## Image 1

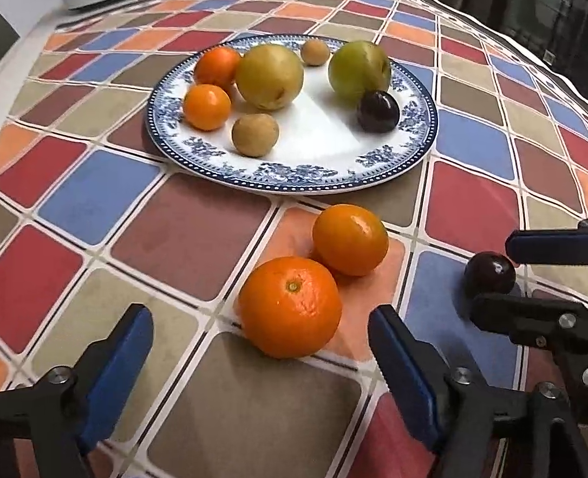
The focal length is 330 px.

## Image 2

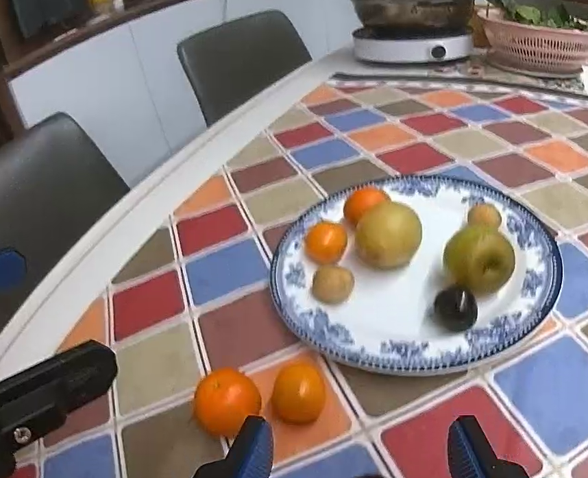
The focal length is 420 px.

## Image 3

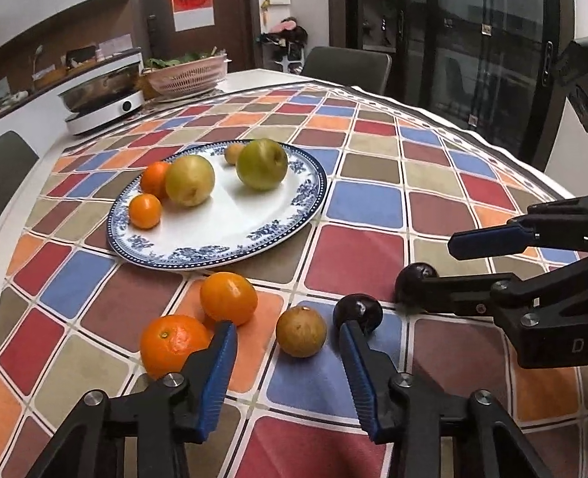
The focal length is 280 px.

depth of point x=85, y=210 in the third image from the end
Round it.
The camera is 17 cm from point x=85, y=210 in the third image from the end.

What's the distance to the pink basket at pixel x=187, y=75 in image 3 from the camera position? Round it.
The camera is 60 cm from the pink basket at pixel x=187, y=75 in image 3.

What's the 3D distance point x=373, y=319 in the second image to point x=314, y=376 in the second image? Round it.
Around 7 cm.

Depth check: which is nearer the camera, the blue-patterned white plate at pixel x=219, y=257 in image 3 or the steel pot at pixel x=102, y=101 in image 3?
The closer one is the blue-patterned white plate.

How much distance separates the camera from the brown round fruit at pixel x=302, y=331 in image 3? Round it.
Somewhere near 13 cm.

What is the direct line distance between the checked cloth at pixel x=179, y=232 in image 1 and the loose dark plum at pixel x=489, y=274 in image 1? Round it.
Around 16 cm, point to point.

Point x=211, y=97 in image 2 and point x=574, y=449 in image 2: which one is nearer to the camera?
Point x=574, y=449 in image 2, I think.

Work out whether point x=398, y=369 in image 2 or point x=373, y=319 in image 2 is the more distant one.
My answer is point x=373, y=319 in image 2.

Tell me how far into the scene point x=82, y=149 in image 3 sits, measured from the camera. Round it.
Looks like 47 cm.

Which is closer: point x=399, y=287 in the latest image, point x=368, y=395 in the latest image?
Point x=368, y=395 in the latest image, it seems.

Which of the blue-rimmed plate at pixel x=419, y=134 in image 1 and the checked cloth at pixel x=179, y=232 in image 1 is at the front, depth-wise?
The checked cloth is nearer the lens.

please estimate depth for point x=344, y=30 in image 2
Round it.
Somewhere near 189 cm.

